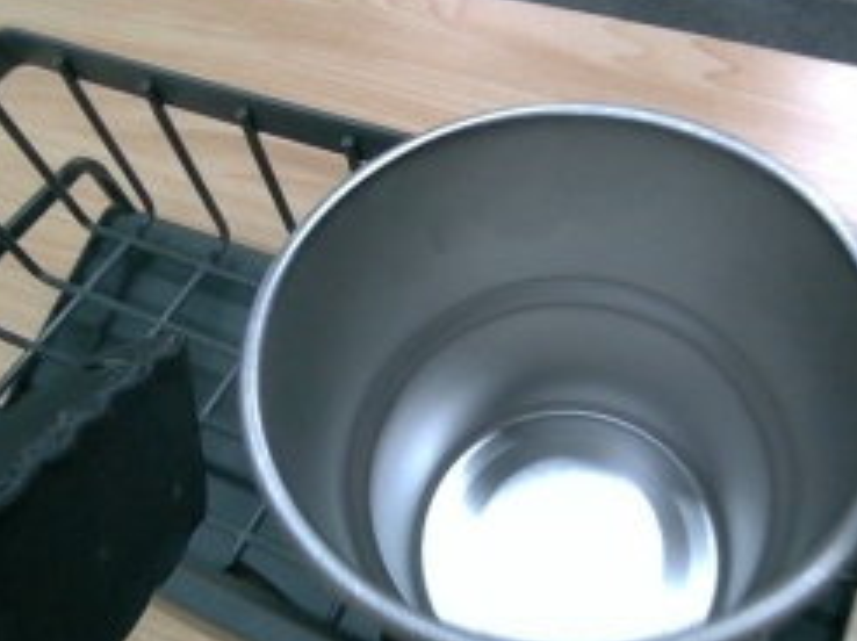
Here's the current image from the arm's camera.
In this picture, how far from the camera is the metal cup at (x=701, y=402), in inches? 5.3 inches.
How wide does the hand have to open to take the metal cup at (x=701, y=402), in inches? 3.0 inches.
